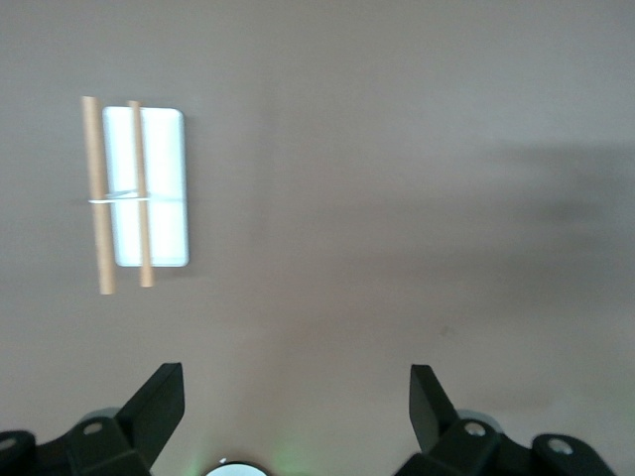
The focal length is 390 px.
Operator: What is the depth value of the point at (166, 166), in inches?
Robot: I'd say 22.8 in.
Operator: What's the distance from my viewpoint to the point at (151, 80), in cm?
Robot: It's about 55.9 cm away.
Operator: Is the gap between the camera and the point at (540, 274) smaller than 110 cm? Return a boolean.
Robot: true
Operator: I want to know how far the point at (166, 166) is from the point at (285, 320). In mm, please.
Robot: They're about 314 mm apart.
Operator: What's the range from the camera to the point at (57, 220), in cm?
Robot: Its depth is about 58.7 cm.
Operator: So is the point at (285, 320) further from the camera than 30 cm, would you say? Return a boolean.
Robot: true
